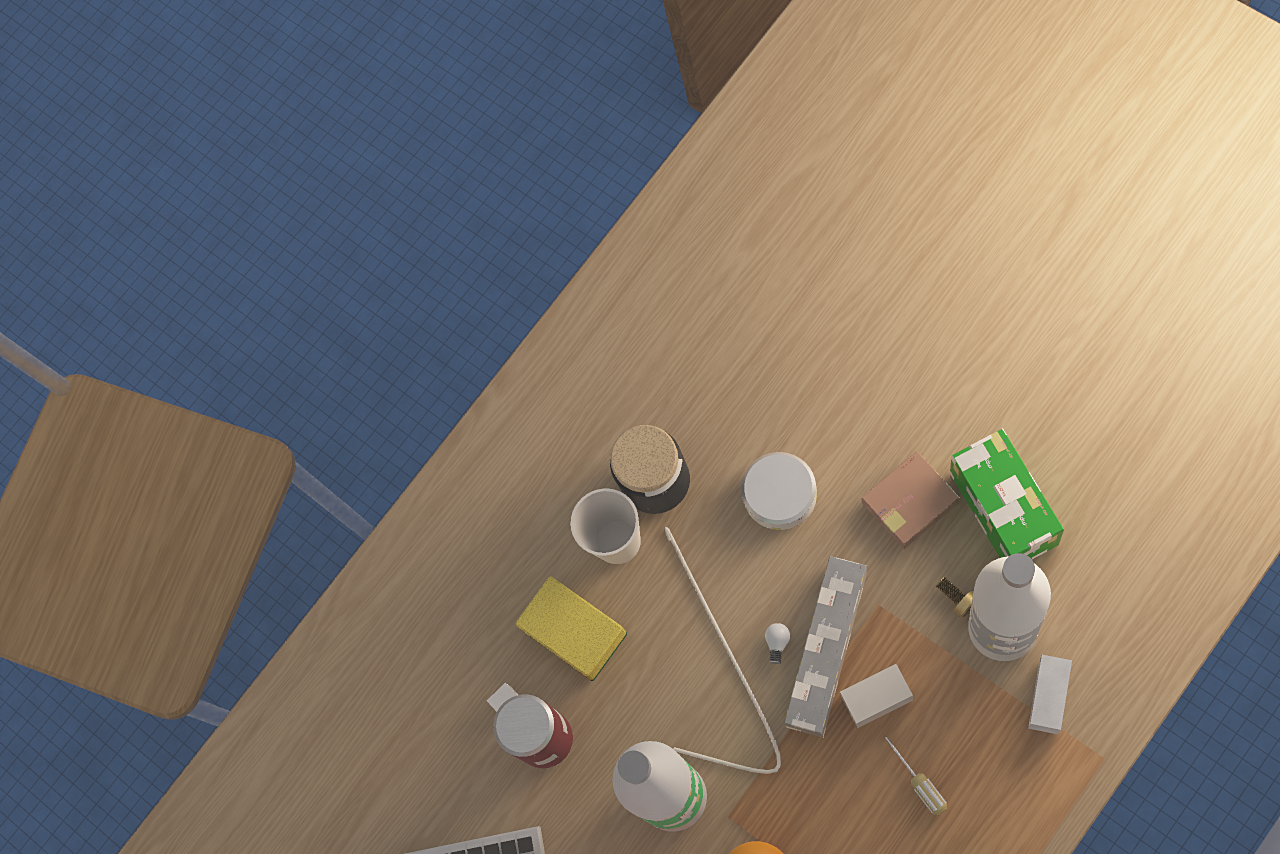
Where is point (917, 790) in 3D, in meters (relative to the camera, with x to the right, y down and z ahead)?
(0.299, 0.392, 1.930)

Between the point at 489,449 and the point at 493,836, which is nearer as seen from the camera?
the point at 493,836

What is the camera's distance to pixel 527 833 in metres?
1.977

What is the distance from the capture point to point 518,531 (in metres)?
2.095

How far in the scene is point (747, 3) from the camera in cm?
310.6

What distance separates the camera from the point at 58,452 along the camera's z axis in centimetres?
272.9

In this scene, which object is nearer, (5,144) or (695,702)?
(695,702)

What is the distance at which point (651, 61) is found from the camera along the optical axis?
3297 mm

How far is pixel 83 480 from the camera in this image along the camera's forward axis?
2710 millimetres

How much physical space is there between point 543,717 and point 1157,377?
2.606 ft

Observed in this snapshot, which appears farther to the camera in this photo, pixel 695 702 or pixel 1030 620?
pixel 695 702

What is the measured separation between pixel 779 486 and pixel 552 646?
1.027 feet

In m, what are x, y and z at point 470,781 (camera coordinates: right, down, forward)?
(-0.191, 0.399, 2.017)

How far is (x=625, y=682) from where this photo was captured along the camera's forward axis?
2.025 metres

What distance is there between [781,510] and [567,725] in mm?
339

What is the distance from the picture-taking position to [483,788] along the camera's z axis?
201.3 cm

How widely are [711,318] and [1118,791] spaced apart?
3.857ft
